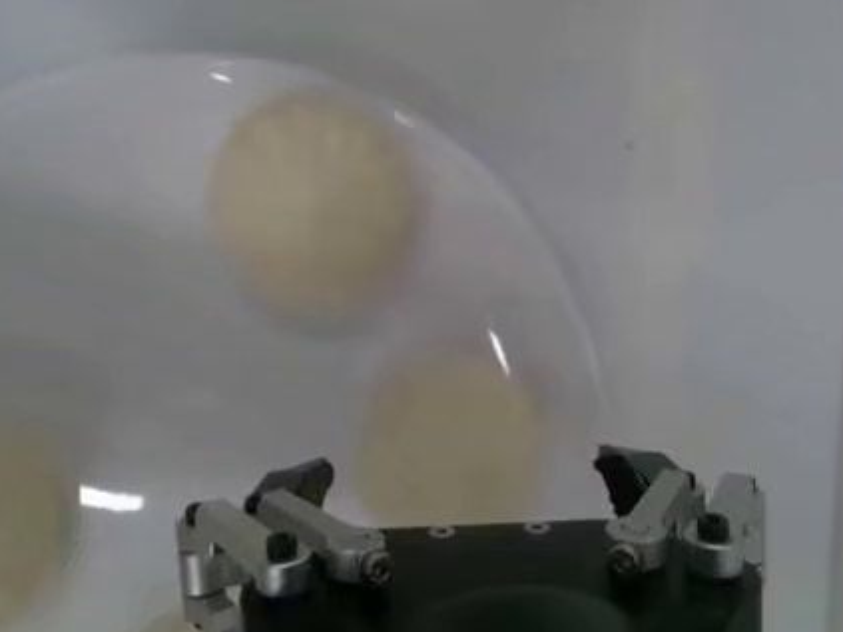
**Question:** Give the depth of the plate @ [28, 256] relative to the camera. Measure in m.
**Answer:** roughly 0.247 metres

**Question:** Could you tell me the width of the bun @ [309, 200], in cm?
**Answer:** roughly 8.5 centimetres

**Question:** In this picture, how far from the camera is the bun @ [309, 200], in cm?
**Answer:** roughly 28.0 centimetres

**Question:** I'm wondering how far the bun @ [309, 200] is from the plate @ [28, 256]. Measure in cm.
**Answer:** roughly 10.9 centimetres

